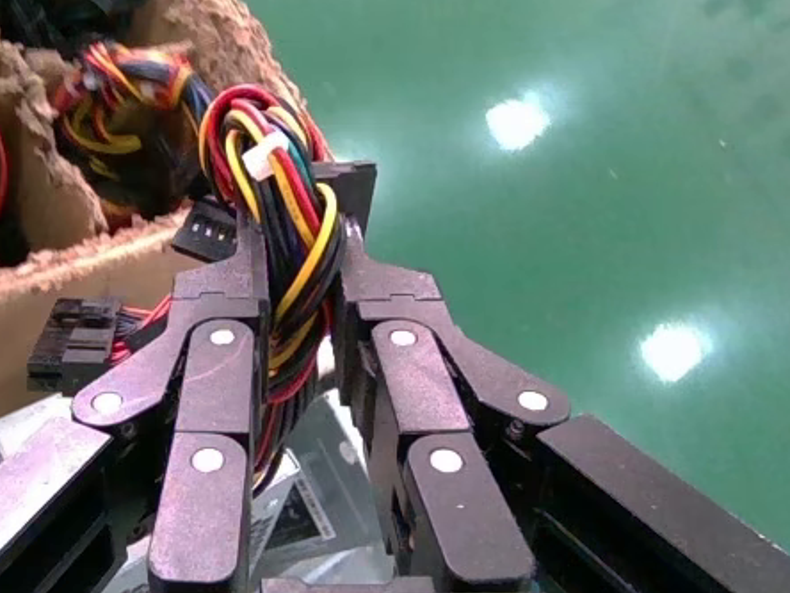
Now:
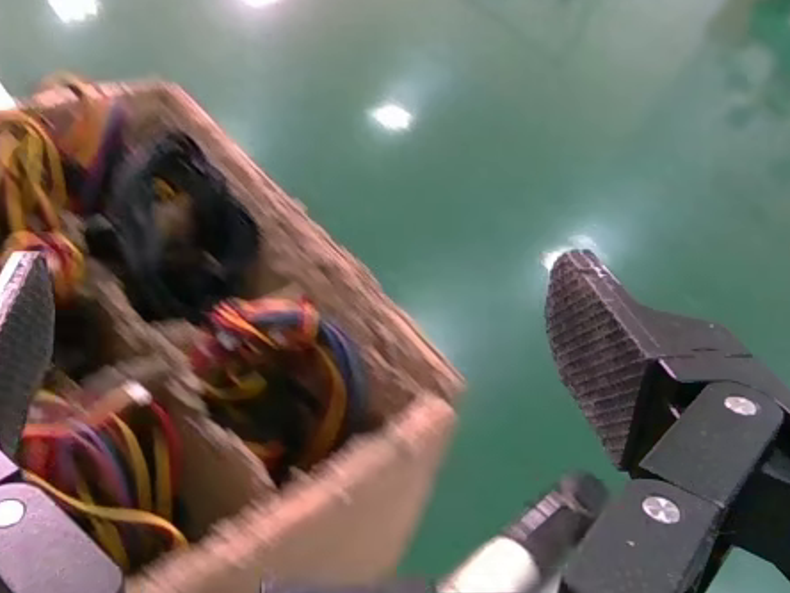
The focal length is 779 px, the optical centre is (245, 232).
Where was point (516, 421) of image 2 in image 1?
[419, 256]
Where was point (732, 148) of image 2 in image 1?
[697, 35]
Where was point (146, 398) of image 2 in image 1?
out of view
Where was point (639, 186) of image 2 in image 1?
[597, 54]
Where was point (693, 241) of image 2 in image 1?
[632, 118]
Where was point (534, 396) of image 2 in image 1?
[442, 236]
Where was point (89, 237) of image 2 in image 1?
out of view
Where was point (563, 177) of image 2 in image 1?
[526, 29]
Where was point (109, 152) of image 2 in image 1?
out of view
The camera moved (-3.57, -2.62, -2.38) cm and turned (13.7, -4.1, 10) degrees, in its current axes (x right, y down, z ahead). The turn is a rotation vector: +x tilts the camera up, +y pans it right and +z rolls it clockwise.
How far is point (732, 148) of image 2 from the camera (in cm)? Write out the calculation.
In image 1: (697, 35)
Lens distortion: small
Without the rotation = (697, 35) rotated by (-13.7, 4.1, -10) degrees = (727, 141)
Shift in y = 141 - 148 = -7 px, too small to triangulate
Estimated depth: about 240.0 cm
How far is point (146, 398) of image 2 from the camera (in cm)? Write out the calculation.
In image 1: out of view, so can't triangulate
Estimated depth: about 28.6 cm
